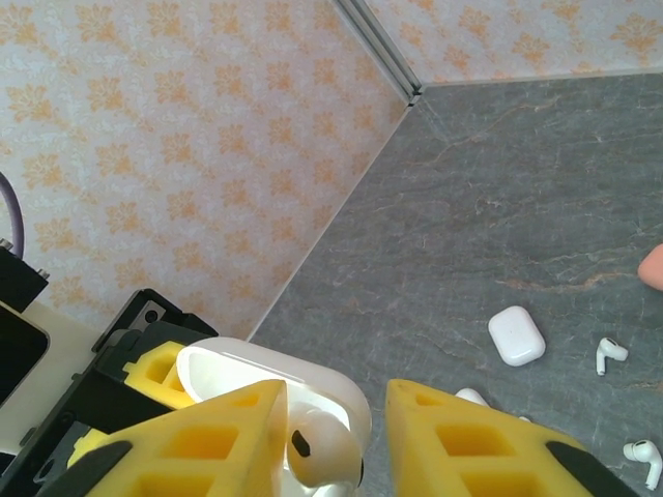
Operator: Does the closed white case at (516, 335) appear on the left or right relative to the tool tip?
A) left B) right
Robot: B
Operator: So how far away from us is the closed white case at (516, 335) in this picture?
A) 61.9 centimeters B) 94.3 centimeters C) 40.7 centimeters
Robot: C
Operator: What side-to-side motion aligns the claw with the earbud at (321, 451)?
Robot: Left 0.3 centimeters
